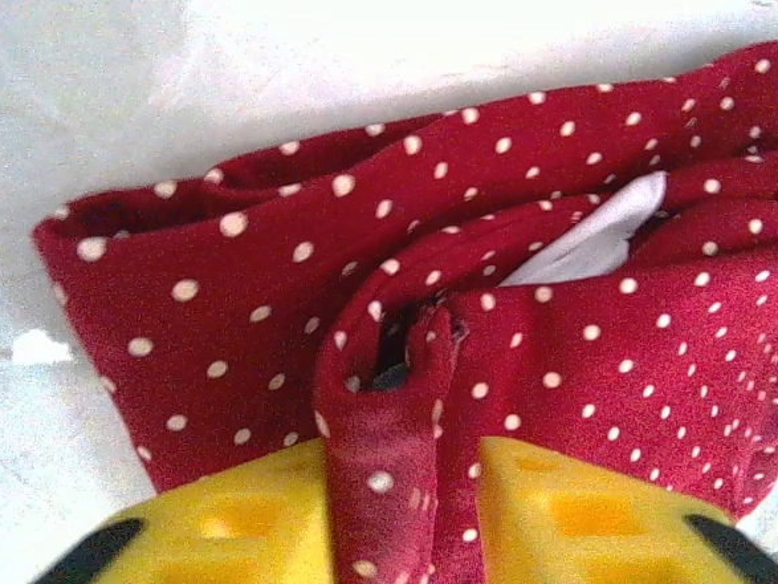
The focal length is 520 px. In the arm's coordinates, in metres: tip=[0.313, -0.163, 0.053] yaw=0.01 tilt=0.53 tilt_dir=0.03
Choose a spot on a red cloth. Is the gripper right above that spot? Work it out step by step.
Red cloth: pixel (228, 319)
Going straight down, the gripper lands at: (336, 366)
Gap right in the image ≈ -0.024 m
Gap up in the image ≈ 0.029 m
Image right, in the arm's axes = (cos(yaw), sin(yaw)) = (cos(0.01), sin(0.01)) = (1.000, 0.010)
Image up, in the arm's axes = (-sin(yaw), cos(yaw)) = (-0.010, 1.000)
Move = gap right × image right + gap up × image up = -0.024 × (1.000, 0.010) + 0.029 × (-0.010, 1.000) = (-0.024, 0.029) m
New position = tip + move = (0.313, -0.163) + (-0.024, 0.029) = (0.289, -0.134) m
Length of the move = √((-0.024)² + 0.029²) = 0.038 m
Lined up (within 0.02 m)? 0.038 ≥ 0.02, so no
